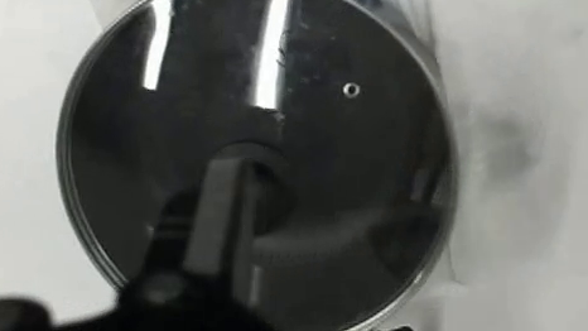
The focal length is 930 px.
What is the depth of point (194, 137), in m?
0.551
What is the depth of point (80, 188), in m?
0.582
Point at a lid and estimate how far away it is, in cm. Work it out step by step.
Location: (250, 61)
Edges: (71, 85), (451, 196)
Apparent size = √((451 − 71)² + (196 − 85)²) = 396 px
Physical size ≈ 24.1 cm
Depth = focal length × physical size ÷ apparent size = 930 × 24.1 ÷ 396 = 56.6 cm
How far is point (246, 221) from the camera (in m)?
0.145
